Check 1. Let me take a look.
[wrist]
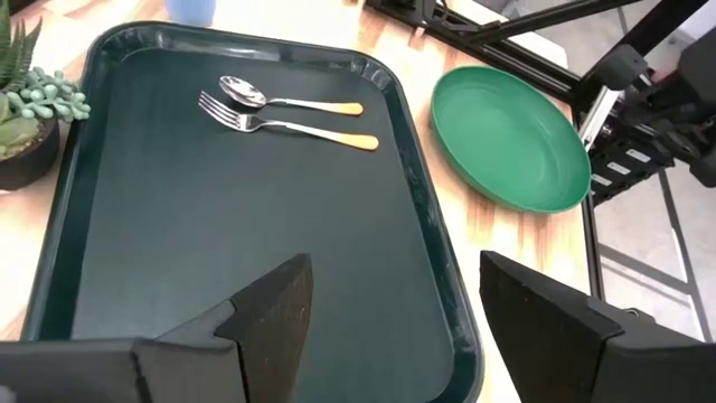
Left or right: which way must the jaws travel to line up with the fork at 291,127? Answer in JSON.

{"value": "left"}

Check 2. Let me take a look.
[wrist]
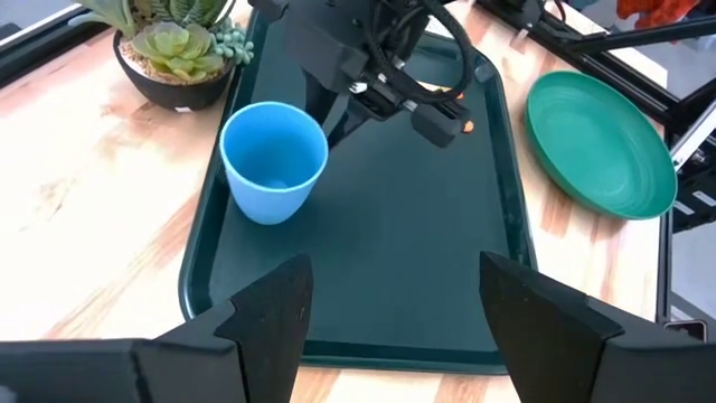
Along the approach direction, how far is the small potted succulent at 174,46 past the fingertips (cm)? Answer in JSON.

{"value_cm": 25.2}

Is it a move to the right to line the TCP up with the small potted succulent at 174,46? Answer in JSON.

{"value": false}

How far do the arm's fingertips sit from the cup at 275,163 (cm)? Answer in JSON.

{"value_cm": 25.1}

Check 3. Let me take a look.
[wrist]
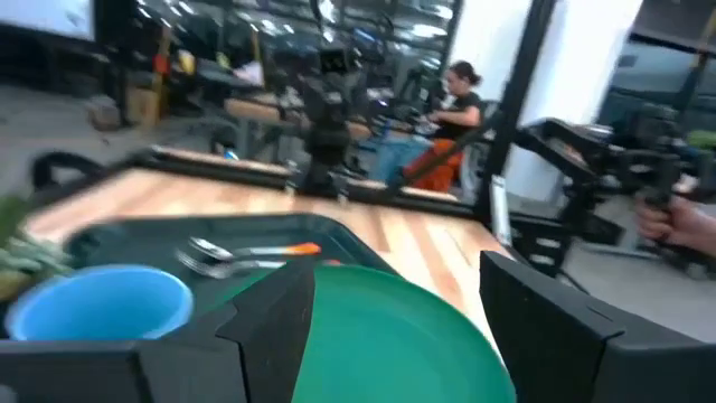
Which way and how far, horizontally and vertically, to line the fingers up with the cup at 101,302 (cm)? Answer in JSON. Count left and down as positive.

{"left_cm": 17.4, "down_cm": 8.0}

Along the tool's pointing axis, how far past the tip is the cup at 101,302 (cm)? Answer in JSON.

{"value_cm": 9.4}

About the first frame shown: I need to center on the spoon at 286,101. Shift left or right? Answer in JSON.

{"value": "left"}

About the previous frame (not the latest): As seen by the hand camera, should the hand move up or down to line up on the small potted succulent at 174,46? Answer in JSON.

{"value": "up"}

